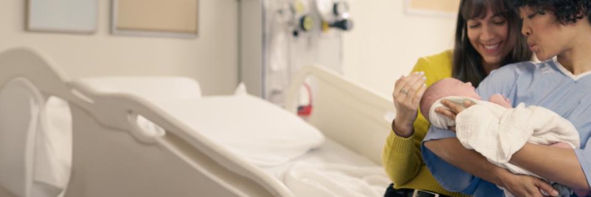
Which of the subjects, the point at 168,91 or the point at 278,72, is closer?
the point at 168,91

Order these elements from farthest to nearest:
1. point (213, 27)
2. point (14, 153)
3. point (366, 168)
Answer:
point (213, 27), point (366, 168), point (14, 153)

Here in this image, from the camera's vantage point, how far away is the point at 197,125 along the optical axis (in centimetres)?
213

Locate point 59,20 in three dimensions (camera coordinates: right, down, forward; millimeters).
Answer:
(-1075, -352, 2626)

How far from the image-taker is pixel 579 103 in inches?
41.7

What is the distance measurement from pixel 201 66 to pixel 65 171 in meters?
1.41

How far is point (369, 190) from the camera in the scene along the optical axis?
1.89 meters

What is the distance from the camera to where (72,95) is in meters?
1.62

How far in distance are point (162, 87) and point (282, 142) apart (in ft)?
2.51

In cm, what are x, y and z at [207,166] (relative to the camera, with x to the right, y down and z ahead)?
(-19, 14, 126)

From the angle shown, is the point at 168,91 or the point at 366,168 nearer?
the point at 366,168

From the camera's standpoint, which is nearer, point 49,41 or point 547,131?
point 547,131

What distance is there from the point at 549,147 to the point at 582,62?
0.21 m

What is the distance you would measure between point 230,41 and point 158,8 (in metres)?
0.47

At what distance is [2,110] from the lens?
1.92m

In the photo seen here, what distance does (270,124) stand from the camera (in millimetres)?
2245

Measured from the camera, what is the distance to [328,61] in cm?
340

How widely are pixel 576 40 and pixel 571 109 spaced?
0.12m

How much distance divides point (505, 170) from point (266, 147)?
1.20m

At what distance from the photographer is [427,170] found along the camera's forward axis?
57.1 inches

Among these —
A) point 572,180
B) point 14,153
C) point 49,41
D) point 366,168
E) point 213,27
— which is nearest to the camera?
point 572,180

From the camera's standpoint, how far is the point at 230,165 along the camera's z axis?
1.17 meters

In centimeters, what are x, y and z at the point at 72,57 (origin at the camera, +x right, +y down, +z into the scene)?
(-104, -19, 270)
